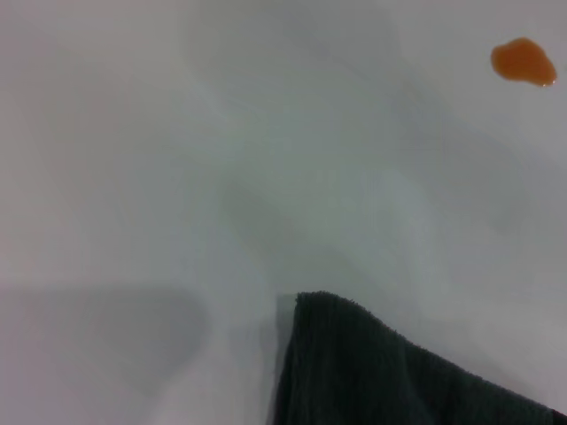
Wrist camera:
Tell me how far it is between the surface at (55, 321) and the surface at (68, 382). 0.021 m
depth of the surface at (55, 321) 0.189 m
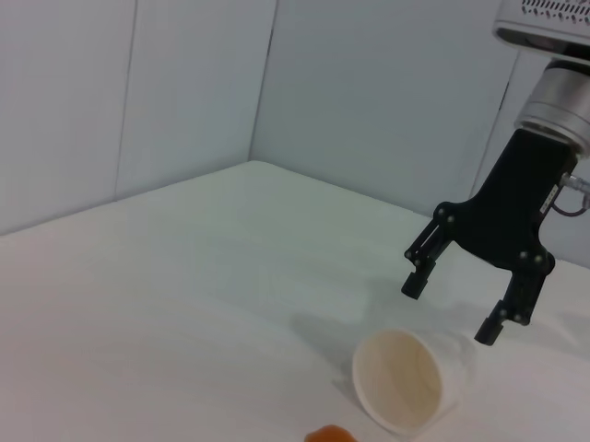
Tell me how far it is between the surface at (301, 141) and the surface at (414, 66). 0.219 m
depth of the surface at (358, 52) 0.887 m
